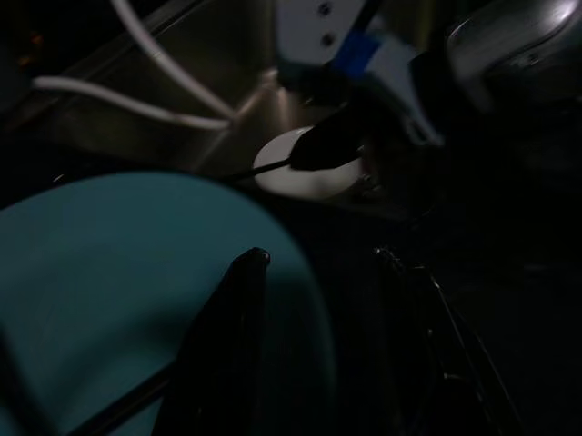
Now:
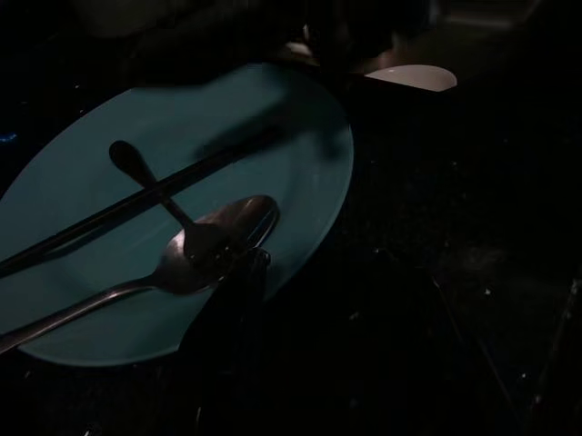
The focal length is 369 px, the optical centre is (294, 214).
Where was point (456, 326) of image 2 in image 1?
on the gripper
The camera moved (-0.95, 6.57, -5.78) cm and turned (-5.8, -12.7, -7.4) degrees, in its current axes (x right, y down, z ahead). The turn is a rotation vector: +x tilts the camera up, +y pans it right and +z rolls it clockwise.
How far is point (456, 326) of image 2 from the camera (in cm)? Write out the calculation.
Match in image 1: it moves with the camera, so can't triangulate
Estimated depth ≈ 7.4 cm
